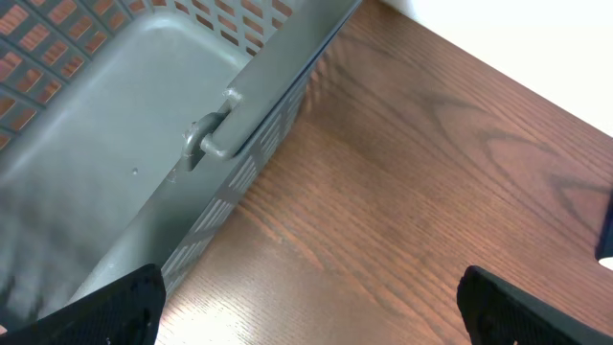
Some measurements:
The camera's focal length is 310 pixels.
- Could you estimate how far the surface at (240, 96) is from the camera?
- Maybe 4.0 inches.
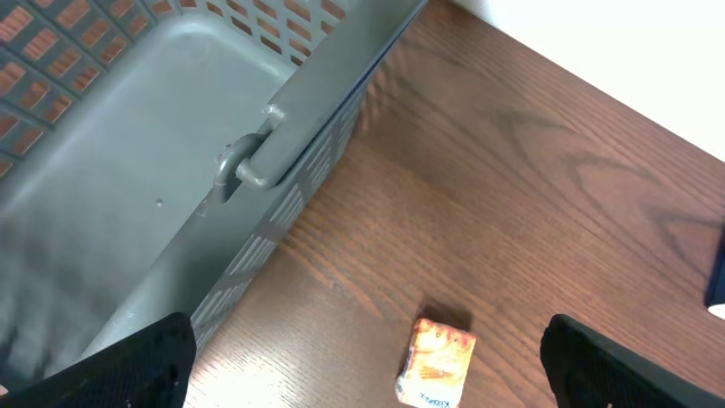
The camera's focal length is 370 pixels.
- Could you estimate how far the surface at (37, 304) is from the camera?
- Maybe 13.2 inches.
